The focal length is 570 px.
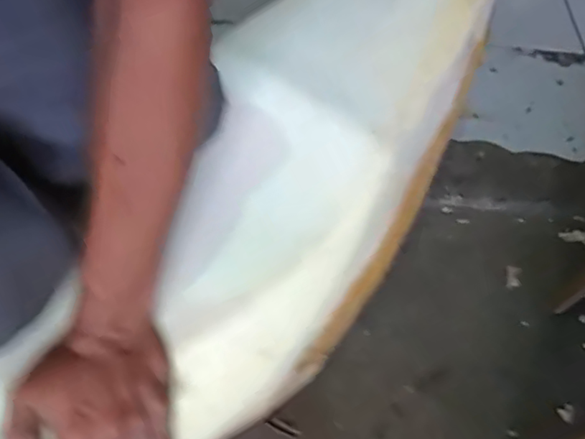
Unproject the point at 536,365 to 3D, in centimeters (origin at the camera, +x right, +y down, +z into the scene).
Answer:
(25.4, 15.2, 59.8)

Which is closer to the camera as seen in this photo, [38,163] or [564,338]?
[38,163]

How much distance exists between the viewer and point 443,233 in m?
0.691

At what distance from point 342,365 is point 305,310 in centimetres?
10.9

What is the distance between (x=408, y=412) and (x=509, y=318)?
168mm

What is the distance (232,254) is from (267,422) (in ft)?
0.542

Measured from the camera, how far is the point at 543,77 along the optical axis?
0.848m

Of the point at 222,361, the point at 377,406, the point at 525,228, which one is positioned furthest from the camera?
the point at 525,228

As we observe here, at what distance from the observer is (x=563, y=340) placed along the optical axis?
616 mm

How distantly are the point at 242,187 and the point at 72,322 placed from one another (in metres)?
0.183

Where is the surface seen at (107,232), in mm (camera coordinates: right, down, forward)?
(-123, 9, 377)

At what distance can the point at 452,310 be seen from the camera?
24.67 inches

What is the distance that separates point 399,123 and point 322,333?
20.1cm

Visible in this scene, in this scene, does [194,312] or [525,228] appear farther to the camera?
[525,228]

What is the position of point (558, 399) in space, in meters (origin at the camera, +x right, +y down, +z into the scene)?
(0.265, 0.181, 0.573)

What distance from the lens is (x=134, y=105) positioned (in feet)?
1.110

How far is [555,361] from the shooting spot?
0.602 metres

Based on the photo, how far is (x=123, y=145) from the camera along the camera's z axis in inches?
13.76

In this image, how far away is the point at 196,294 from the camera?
0.463 m

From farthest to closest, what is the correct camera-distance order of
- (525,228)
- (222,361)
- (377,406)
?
(525,228), (377,406), (222,361)

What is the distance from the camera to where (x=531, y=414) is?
1.832 feet

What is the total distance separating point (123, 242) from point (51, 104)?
0.165 m

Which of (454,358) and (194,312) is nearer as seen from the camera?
(194,312)
